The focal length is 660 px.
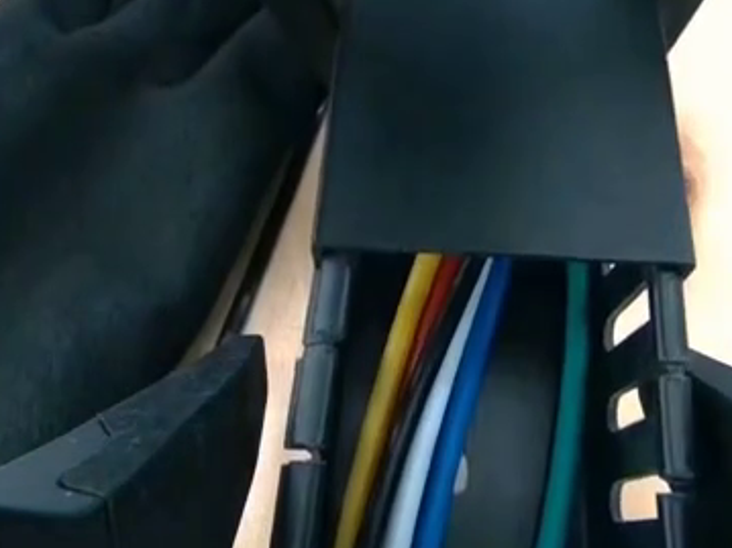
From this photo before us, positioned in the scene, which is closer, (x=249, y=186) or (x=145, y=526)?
(x=145, y=526)

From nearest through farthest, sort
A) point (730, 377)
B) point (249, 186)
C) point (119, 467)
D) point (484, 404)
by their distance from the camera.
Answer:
1. point (119, 467)
2. point (730, 377)
3. point (484, 404)
4. point (249, 186)

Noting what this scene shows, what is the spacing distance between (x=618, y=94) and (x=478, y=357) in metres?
0.044

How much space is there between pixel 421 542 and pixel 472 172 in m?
0.052

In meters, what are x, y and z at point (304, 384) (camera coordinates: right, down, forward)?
(-0.008, 0.014, 0.084)

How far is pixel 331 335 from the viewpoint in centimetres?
8.6

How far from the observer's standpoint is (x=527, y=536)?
0.108 metres

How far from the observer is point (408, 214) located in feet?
0.288

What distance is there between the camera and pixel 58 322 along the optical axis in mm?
122

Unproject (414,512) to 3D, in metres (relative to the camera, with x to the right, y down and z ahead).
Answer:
(0.007, 0.034, 0.093)

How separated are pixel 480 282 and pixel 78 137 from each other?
87mm

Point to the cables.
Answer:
(431, 432)

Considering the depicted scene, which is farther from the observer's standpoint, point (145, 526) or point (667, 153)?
point (667, 153)

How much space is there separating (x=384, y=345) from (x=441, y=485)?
0.97 inches

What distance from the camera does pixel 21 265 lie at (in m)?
0.127

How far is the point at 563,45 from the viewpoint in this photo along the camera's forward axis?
9.6cm

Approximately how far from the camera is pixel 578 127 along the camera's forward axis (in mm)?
91

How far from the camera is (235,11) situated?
0.149 metres
